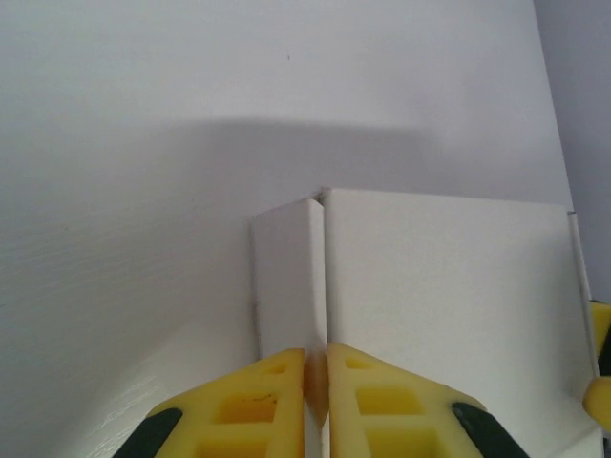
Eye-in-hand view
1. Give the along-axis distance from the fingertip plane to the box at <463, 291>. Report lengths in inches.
About 1.5 in.
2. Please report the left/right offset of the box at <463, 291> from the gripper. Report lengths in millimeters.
From here, 52 mm right.
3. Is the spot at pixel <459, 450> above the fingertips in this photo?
No.
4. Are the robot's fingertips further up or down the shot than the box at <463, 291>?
The robot's fingertips are further down in the shot.
